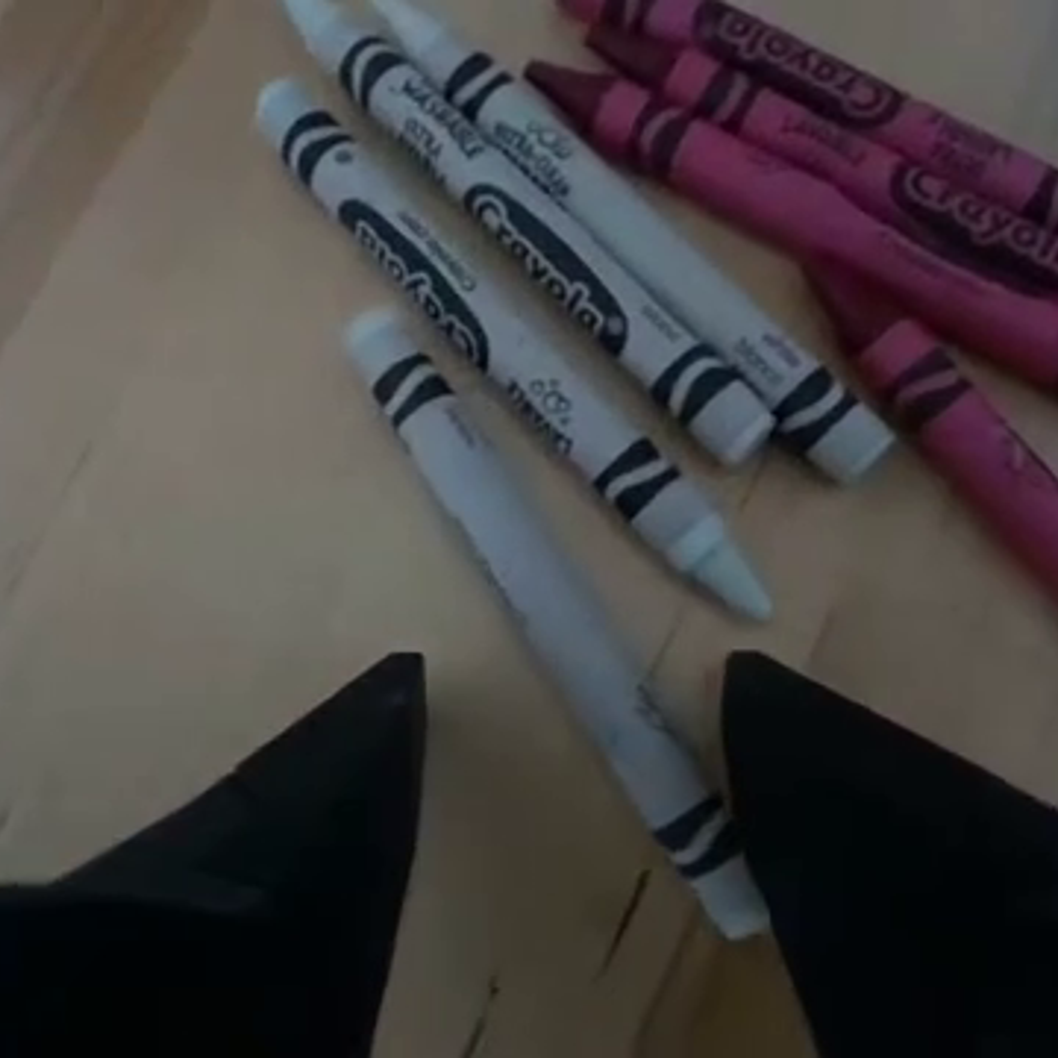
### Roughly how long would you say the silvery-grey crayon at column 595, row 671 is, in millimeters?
Roughly 87 millimeters.

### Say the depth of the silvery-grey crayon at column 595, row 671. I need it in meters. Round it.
The silvery-grey crayon at column 595, row 671 sits about 0.11 meters away.

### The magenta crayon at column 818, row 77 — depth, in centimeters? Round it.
About 12 centimeters from the camera.

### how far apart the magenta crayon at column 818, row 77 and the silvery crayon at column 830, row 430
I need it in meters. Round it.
It comes to 0.05 meters.

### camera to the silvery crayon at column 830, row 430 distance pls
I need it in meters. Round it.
Looks like 0.11 meters.

